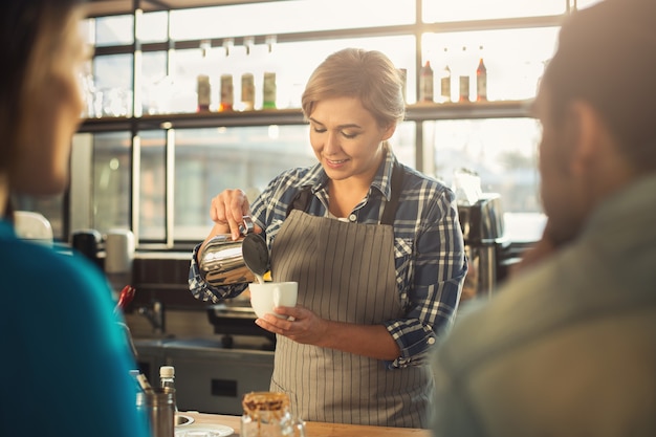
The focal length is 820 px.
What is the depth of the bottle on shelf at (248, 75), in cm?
419.9
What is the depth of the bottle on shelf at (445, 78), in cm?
391.8
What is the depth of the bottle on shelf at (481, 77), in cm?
386.3
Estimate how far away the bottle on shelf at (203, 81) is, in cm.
429.3
